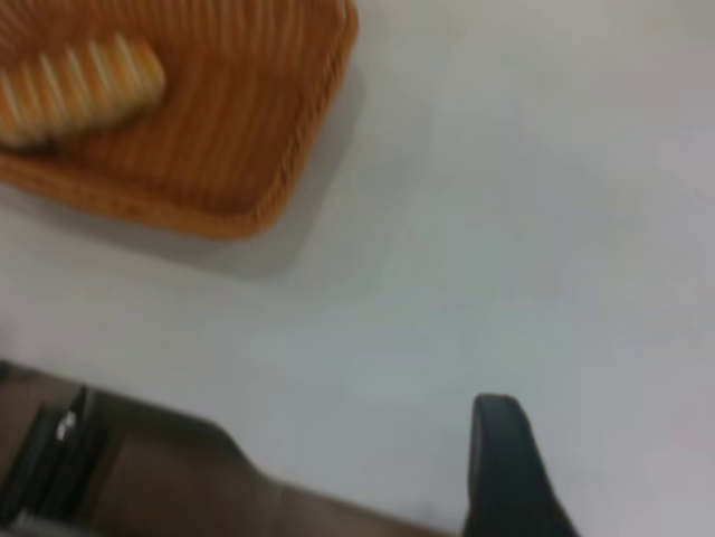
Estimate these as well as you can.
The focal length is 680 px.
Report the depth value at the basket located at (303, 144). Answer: 45.1 cm.
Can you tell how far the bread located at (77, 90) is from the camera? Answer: 50.2 cm.
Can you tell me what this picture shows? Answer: It's a blurry view of a pale tabletop with a brown woven basket holding a striped, bread-like item, and dark gripper parts at the bottom edge.
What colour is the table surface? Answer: Whitish grey
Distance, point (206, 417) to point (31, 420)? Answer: 12.4 cm.
